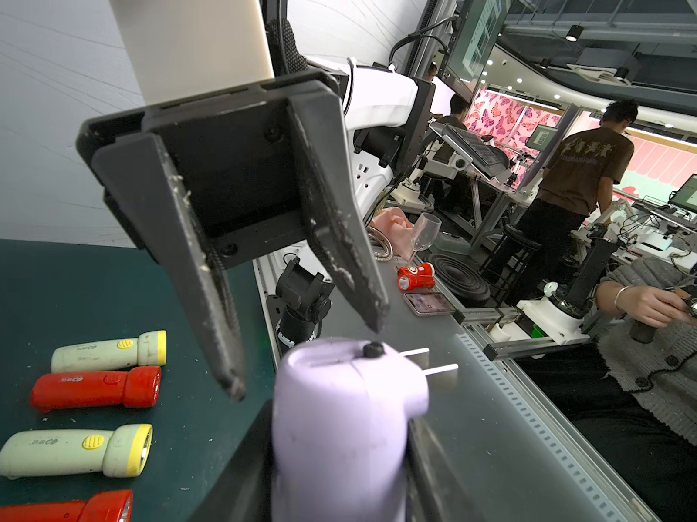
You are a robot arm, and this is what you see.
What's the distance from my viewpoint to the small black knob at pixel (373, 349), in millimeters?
82 millimeters, roughly.

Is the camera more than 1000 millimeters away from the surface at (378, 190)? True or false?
false

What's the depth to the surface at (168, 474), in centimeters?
Estimated at 32.6 centimeters.

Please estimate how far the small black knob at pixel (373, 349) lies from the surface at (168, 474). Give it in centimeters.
approx 37.9 centimeters

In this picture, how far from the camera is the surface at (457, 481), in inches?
It's 2.6 inches away.

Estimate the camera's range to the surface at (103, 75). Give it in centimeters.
Around 46.3 centimeters.

